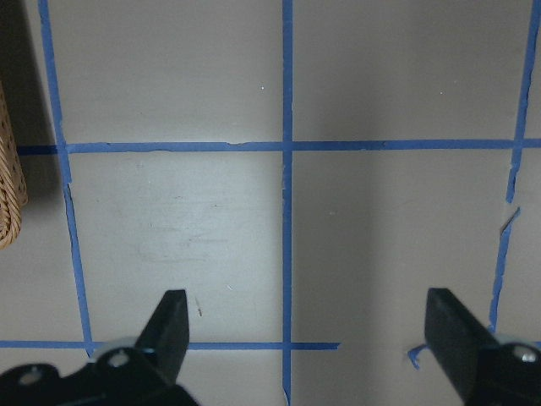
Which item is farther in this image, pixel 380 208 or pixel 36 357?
pixel 36 357

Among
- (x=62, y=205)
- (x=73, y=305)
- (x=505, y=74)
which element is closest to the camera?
(x=505, y=74)

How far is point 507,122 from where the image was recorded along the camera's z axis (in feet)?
1.339

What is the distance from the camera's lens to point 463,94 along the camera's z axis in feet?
1.319

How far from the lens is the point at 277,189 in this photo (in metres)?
0.431

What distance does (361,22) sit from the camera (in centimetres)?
38.7

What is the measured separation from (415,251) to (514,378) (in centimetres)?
37.1

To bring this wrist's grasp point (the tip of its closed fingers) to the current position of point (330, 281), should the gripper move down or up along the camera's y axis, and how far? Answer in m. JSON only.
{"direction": "down", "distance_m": 0.053}

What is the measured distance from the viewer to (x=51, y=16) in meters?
0.391

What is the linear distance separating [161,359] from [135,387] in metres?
0.028

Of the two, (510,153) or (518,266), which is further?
(518,266)

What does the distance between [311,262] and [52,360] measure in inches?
13.63

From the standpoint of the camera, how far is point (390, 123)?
0.411 metres

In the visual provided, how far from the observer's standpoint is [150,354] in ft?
0.354

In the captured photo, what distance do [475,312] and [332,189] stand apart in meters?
0.227

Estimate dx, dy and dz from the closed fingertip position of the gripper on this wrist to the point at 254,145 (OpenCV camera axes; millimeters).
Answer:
(-36, -98, 261)

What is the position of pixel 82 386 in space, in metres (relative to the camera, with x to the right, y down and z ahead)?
(-0.047, 0.045, 0.095)

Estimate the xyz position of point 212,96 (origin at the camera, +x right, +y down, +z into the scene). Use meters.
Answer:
(-0.067, -0.108, 0.408)

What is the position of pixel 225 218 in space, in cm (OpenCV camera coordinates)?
(-5.8, 1.9, 44.1)

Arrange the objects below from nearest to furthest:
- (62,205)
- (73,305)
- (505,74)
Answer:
(505,74), (62,205), (73,305)

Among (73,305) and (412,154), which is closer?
(412,154)

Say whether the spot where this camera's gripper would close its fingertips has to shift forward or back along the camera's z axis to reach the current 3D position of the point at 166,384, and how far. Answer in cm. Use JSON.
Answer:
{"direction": "back", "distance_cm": 7.7}

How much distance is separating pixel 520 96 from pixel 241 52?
11.30 inches

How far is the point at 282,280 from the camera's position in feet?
1.502

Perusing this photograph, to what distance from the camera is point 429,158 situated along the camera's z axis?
1.376ft

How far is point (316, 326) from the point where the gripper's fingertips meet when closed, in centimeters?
33.4

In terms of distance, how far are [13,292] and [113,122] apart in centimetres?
24.3
